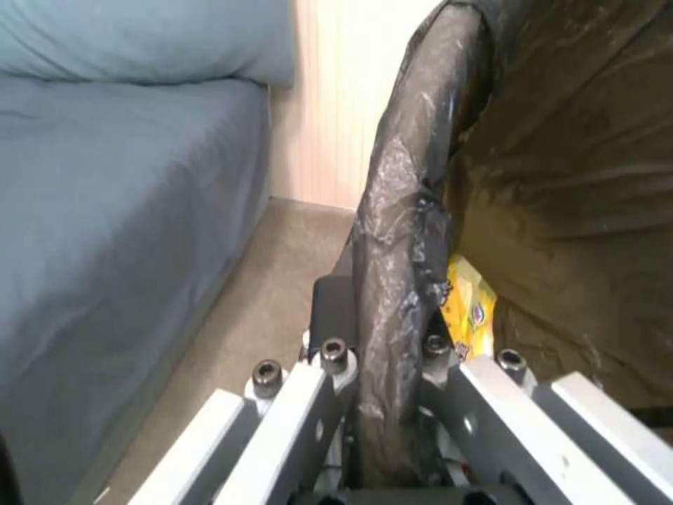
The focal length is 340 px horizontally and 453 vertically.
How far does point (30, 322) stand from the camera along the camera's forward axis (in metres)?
0.327

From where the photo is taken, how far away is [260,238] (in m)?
0.896

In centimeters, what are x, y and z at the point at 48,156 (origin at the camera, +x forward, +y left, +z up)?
(49.0, 40.9, 10.8)

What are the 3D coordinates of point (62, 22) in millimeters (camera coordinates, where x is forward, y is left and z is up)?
(649, 516, 334)

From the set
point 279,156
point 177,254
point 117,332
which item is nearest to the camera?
point 117,332

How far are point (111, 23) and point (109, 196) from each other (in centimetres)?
36.2

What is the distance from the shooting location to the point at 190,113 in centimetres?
60.6

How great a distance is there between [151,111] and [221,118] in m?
0.119

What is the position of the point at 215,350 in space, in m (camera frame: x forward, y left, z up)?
(0.671, 0.231, -0.135)

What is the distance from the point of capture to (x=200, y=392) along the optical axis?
0.612 meters

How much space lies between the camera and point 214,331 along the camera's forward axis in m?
0.701

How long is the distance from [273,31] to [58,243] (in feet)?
1.618

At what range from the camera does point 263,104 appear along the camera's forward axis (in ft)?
2.501

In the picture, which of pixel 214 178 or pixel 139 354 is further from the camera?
pixel 214 178

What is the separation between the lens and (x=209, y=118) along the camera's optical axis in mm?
610

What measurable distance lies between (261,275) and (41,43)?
54.6cm

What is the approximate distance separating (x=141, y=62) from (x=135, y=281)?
0.397 m

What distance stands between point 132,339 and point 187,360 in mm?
215

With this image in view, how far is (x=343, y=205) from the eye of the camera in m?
0.973

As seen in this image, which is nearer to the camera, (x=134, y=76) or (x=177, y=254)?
(x=177, y=254)

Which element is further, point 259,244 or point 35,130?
point 259,244

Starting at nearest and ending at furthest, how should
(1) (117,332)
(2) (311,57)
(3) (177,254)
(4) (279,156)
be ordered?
1. (1) (117,332)
2. (3) (177,254)
3. (2) (311,57)
4. (4) (279,156)

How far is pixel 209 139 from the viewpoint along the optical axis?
23.03 inches
